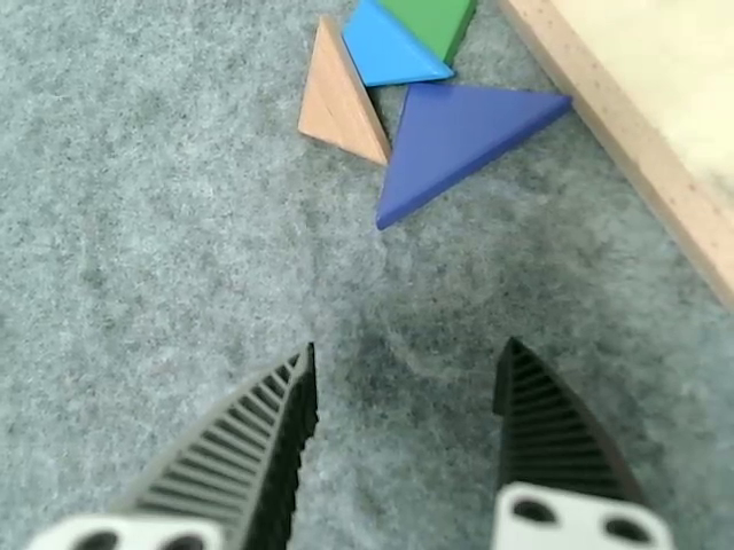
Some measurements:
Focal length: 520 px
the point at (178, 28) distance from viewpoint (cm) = 18
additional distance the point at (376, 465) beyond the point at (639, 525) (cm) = 6
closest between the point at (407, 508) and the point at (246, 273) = point at (407, 508)
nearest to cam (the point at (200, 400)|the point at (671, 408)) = point at (671, 408)
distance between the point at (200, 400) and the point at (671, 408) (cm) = 12
